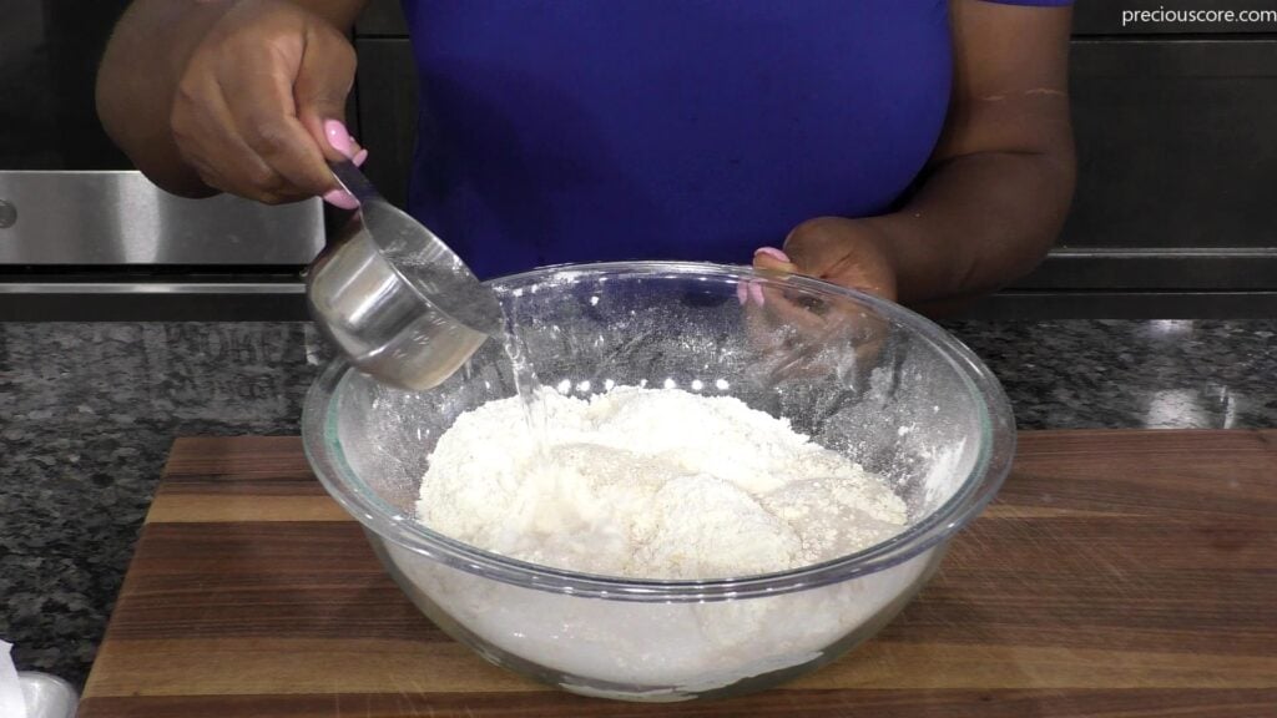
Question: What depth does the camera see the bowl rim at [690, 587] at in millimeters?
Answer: Roughly 687 mm.

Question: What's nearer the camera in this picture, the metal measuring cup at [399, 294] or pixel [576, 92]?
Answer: The metal measuring cup at [399, 294] is closer.

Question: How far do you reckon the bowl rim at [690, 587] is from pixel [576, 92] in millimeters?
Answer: Around 432 mm.

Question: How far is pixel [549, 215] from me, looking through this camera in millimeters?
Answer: Its depth is about 1118 mm.

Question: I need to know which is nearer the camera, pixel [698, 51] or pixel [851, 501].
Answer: pixel [851, 501]

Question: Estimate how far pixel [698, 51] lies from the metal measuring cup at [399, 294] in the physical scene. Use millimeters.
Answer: Roughly 307 mm.

